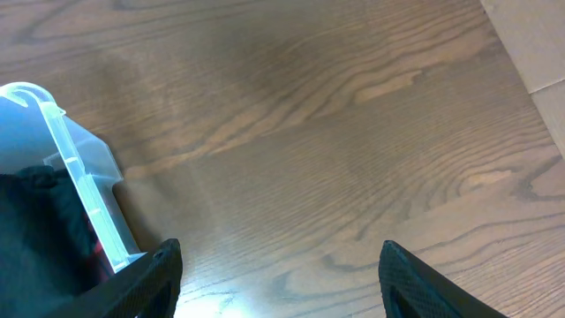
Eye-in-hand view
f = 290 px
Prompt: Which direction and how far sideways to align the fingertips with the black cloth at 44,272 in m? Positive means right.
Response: -0.215

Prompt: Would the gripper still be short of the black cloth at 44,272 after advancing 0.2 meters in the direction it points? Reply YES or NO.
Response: NO

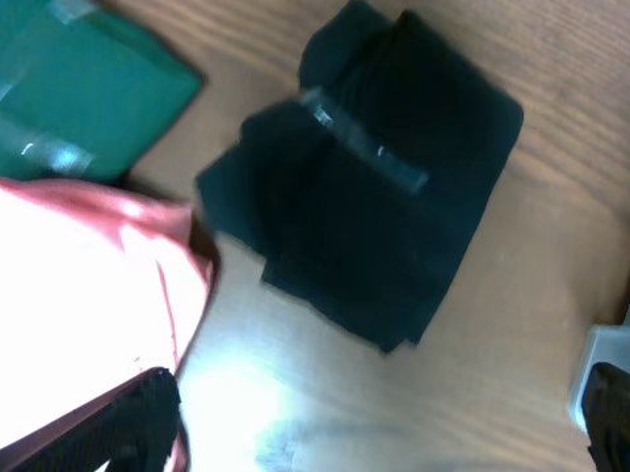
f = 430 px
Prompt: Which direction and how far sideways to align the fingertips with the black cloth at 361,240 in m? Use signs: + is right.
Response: -0.005

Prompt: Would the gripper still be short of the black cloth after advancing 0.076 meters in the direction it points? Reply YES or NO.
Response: YES

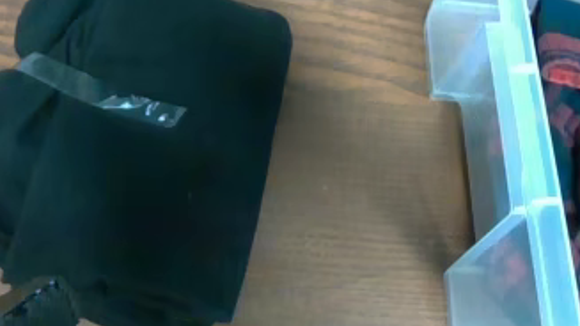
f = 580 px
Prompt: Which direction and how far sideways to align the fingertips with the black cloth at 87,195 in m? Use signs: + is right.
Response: -0.105

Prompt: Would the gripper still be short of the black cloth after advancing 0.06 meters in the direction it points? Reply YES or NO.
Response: YES

